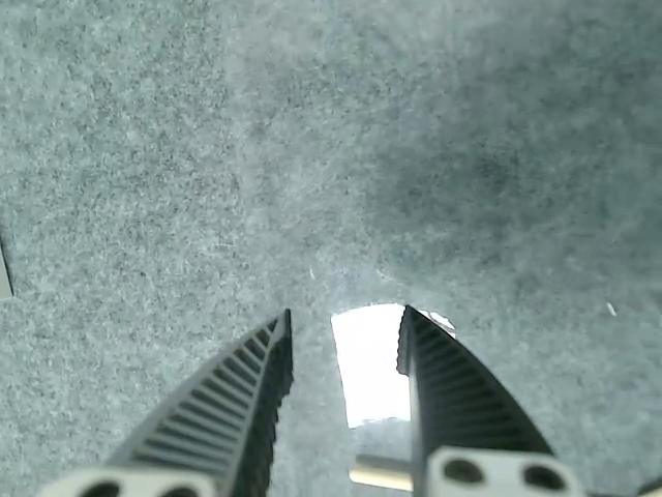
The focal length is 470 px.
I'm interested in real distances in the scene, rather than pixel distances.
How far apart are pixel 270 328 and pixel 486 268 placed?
78 millimetres

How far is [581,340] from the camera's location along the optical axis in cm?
15.1

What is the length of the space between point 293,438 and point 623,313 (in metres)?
0.129

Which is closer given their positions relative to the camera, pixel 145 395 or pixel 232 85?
pixel 232 85

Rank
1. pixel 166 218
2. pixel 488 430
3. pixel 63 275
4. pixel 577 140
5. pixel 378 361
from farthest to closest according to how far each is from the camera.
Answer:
pixel 63 275, pixel 166 218, pixel 378 361, pixel 577 140, pixel 488 430

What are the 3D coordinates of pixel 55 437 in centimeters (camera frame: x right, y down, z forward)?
(-13.8, 9.5, 23.6)

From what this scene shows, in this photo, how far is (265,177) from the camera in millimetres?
177

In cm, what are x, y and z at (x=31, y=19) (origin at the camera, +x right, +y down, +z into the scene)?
(-12.8, -9.9, 20.0)

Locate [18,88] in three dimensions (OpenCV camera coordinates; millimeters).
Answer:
(-139, -72, 208)

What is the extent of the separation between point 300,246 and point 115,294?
0.093m

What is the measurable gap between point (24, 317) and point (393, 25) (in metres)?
0.215

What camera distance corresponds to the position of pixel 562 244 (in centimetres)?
14.8

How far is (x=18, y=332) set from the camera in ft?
0.764

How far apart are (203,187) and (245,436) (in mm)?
124

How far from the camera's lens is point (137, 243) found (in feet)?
0.660

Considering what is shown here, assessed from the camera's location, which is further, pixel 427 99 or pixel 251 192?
pixel 251 192

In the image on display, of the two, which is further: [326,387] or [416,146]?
[326,387]

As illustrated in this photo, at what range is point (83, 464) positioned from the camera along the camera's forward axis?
232 millimetres

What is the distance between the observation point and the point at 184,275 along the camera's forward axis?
0.196 meters

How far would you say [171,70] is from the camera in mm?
183

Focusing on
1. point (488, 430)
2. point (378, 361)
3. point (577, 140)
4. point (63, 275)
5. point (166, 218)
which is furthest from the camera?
point (63, 275)

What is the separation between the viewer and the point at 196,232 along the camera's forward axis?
19.1cm

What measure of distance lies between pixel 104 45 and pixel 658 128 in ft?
0.658
